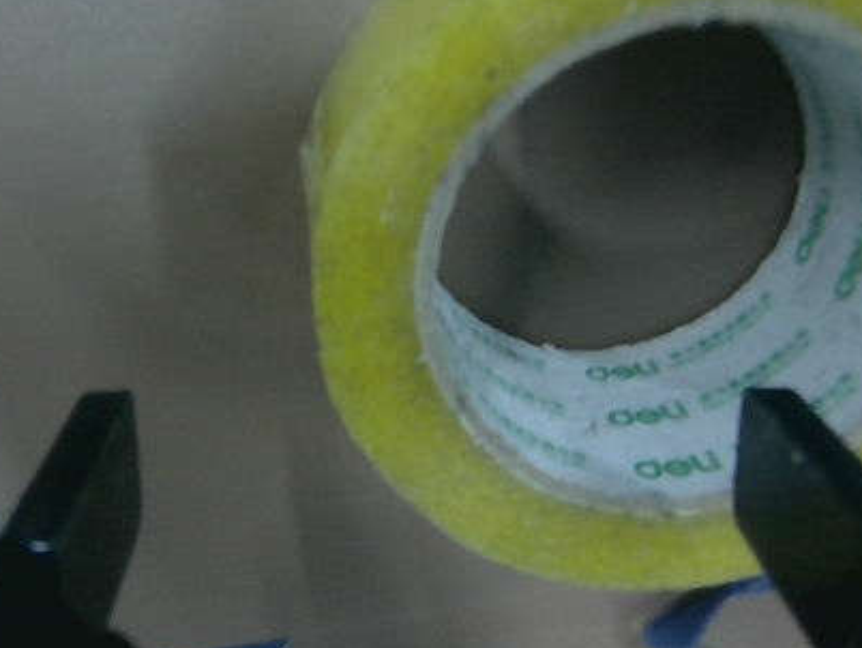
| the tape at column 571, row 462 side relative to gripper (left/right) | right |
